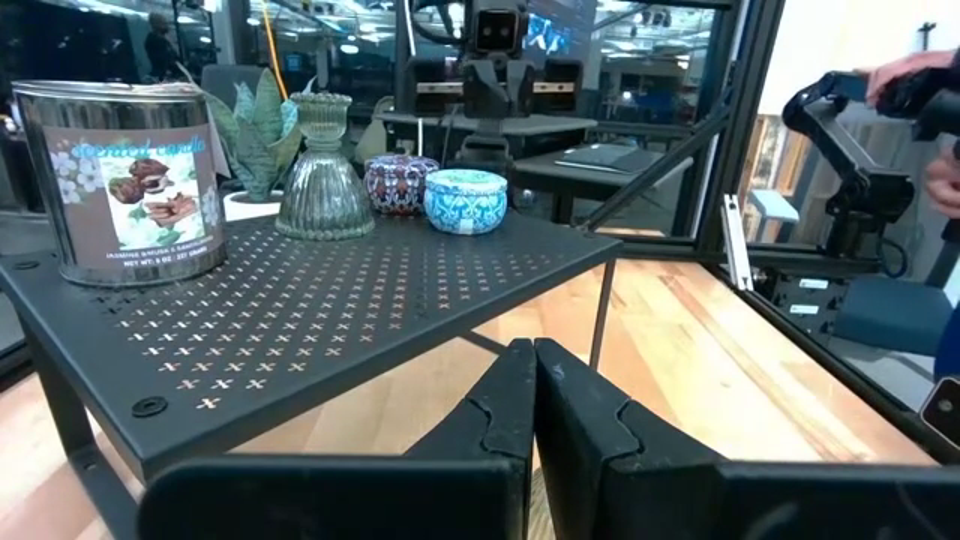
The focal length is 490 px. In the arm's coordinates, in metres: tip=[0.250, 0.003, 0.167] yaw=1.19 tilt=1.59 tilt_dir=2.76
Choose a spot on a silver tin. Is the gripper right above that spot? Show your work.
Silver tin: at (116, 180)
Where the gripper would land: (507, 528)
Gap right in the picture ~ -0.179 m
Gap up in the picture ~ 0.122 m
Picture right, in the arm's axes = (cos(yaw), sin(yaw)) = (cos(1.19), sin(1.19)) = (0.372, 0.928)
Picture up, in the arm's axes = (-sin(yaw), cos(yaw)) = (-0.928, 0.372)
Move = gap right * picture right + gap up * picture up = -0.179 * (0.372, 0.928) + 0.122 * (-0.928, 0.372) = (-0.180, -0.121) m
Goal = tip + move = (0.250, 0.003) + (-0.180, -0.121) = (0.070, -0.118) m
Length of the move = sqrt((-0.180)**2 + (-0.121)**2) = 0.217 m
Lined up (within 0.02 m)? 0.217 >= 0.02, so no
